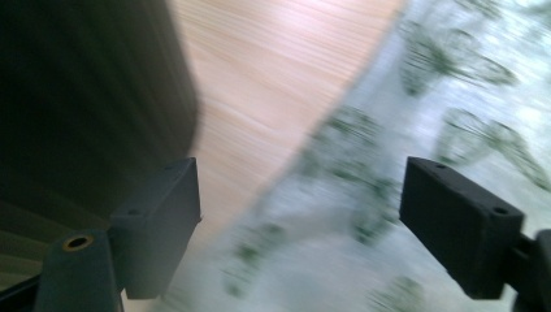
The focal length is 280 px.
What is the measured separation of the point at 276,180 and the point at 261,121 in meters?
0.048

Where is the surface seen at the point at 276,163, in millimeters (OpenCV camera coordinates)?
(1, 4, 162)

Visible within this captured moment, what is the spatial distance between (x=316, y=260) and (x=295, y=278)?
1.2 cm

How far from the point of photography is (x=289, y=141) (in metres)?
0.169

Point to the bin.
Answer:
(83, 98)

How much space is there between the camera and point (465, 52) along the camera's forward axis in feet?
0.603

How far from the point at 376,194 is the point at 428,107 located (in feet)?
0.220

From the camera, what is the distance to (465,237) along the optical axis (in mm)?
68

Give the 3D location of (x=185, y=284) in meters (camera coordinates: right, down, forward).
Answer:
(-0.041, 0.059, 0.129)

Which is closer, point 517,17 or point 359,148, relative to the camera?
point 359,148

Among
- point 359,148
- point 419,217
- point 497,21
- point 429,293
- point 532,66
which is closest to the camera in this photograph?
point 419,217

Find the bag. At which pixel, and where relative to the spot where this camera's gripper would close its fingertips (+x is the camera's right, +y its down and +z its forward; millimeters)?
(421, 130), offset (72, -20, 43)

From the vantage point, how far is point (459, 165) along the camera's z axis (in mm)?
143

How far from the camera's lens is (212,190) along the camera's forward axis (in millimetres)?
156

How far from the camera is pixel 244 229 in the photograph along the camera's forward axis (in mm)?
138

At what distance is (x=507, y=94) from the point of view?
0.540 feet

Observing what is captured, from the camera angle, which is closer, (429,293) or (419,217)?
(419,217)

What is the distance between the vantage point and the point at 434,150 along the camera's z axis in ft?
0.488

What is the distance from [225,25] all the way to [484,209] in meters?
0.224
